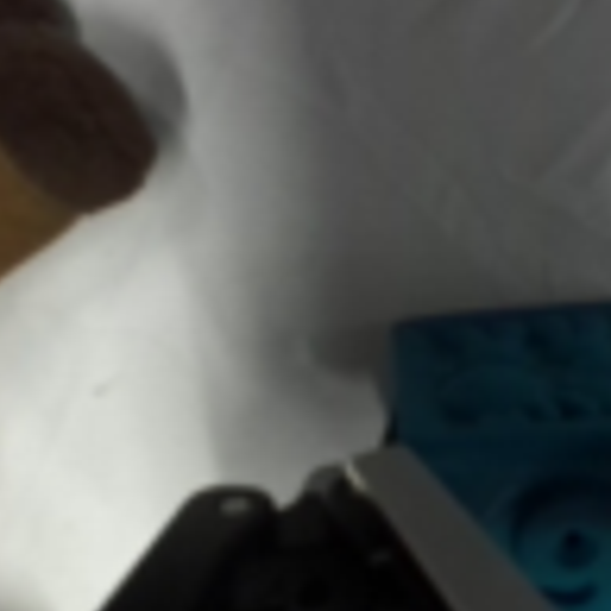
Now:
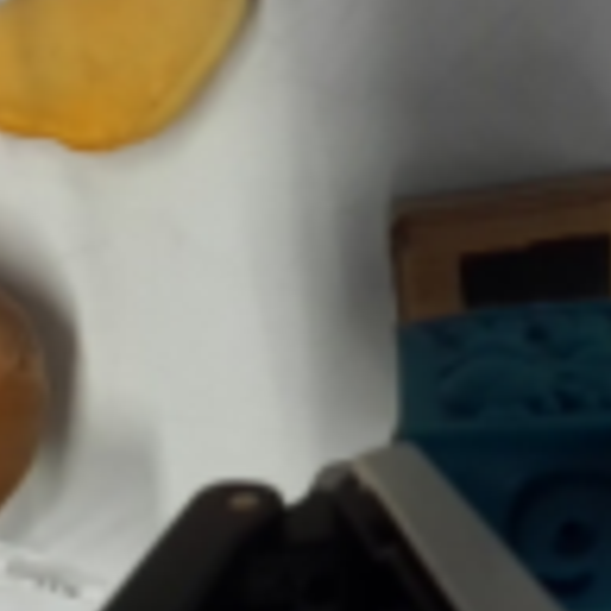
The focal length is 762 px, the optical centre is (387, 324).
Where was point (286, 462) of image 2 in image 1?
out of view
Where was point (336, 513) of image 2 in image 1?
on the gripper
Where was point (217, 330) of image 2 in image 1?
out of view
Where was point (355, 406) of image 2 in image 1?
out of view
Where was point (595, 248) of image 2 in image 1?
out of view
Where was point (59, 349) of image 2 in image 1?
out of view
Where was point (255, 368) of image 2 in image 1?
out of view
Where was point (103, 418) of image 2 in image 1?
out of view
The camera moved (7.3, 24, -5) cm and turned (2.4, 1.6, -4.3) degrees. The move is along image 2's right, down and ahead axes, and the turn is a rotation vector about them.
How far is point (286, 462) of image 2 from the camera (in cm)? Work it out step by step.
Match in image 1: out of view, so can't triangulate
Depth by eye ≈ 29.8 cm
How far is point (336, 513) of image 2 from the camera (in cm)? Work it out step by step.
Match in image 1: it moves with the camera, so can't triangulate
Depth by eye ≈ 11.0 cm
